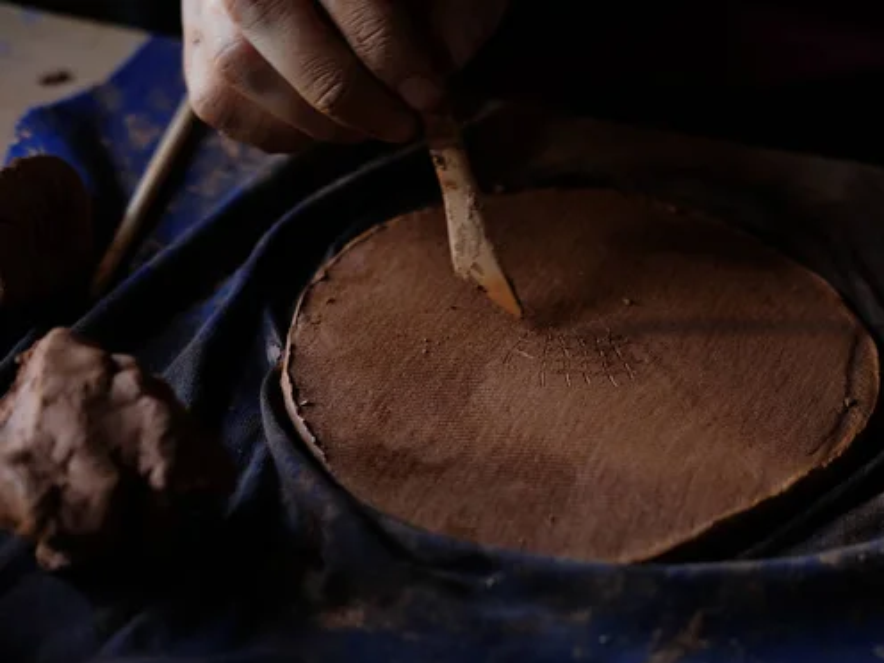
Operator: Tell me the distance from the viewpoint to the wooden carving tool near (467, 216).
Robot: 504 mm
